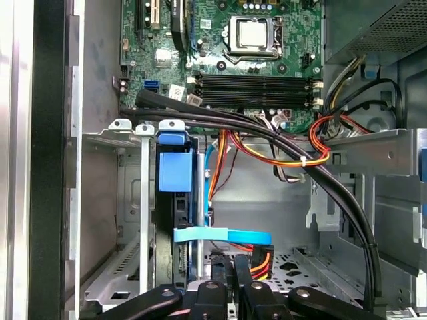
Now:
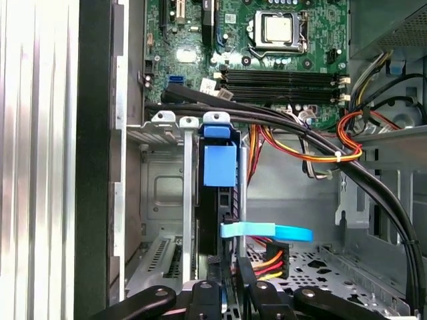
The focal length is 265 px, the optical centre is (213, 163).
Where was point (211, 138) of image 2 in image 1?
[167, 145]
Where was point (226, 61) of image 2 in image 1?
[201, 66]
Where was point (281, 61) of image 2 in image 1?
[255, 66]
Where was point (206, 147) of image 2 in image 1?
[161, 153]
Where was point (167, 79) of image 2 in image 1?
[142, 84]
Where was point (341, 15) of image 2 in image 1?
[316, 20]
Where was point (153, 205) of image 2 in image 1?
[130, 207]
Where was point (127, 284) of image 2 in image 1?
[89, 286]
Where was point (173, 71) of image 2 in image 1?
[149, 75]
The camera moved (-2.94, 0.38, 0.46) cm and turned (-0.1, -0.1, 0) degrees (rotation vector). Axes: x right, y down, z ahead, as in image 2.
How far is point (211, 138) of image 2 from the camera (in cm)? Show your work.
Match in image 1: (167, 145)
Lens distortion: small
Corrected for the turn = (167, 145) rotated by (0.1, 0.1, 0) degrees = (167, 145)
Shift in x = 167 - 211 = -44 px
Pixels from centre = 167 - 213 = -46 px
Depth = (focal length × move right - pixels from centre × move ahead) / shift = (265 × (-2.94) - (-46) × 0.46) / (-44) = (-779.1 - (-21.16)) / (-44) = -757.94 / (-44) = 17.2 cm
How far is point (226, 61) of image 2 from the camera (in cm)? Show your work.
Match in image 1: (201, 66)
Lens distortion: small
Corrected for the turn = (201, 66) rotated by (0.1, 0.1, 0) degrees = (201, 65)
Shift in x = 201 - 226 = -25 px
Pixels from centre = 201 - 213 = -12 px
Depth = (focal length × move right - pixels from centre × move ahead) / shift = (265 × (-2.94) - (-12) × 0.46) / (-25) = (-779.1 - (-5.52)) / (-25) = -773.58 / (-25) = 30.9 cm
